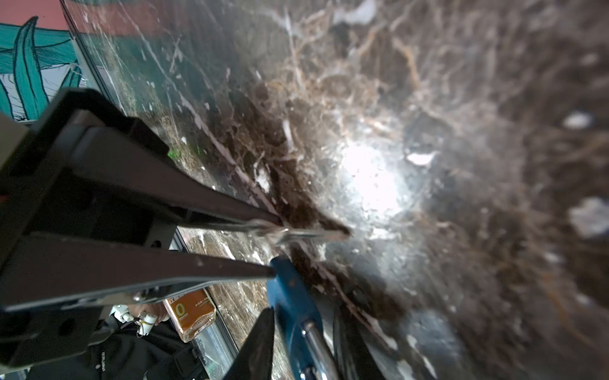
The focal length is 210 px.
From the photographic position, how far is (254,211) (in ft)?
0.290

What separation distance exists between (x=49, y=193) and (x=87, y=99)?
0.152 feet

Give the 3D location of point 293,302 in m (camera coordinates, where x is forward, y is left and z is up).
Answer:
(0.084, 0.003, -0.039)

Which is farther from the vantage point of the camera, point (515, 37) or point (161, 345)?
point (161, 345)

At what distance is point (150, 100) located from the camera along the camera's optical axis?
190mm

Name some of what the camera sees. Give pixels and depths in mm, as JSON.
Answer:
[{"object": "thin silver key", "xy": [306, 234], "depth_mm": 92}, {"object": "blue padlock", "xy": [293, 296], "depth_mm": 85}]

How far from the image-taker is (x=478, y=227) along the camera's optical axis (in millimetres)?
49

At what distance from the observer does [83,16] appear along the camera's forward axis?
0.866 feet

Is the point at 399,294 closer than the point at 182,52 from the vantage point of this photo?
Yes

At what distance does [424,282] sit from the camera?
0.205ft

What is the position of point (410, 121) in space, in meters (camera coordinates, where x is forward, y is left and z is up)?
(0.052, -0.026, 0.017)

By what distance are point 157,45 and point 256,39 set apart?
0.353 feet

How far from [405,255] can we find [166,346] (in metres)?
1.107

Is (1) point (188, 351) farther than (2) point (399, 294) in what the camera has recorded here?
Yes

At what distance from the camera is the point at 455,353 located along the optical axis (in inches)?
2.47

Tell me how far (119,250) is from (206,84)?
8.5 centimetres

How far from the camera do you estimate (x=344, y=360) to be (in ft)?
0.218

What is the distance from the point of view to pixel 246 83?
0.090 metres
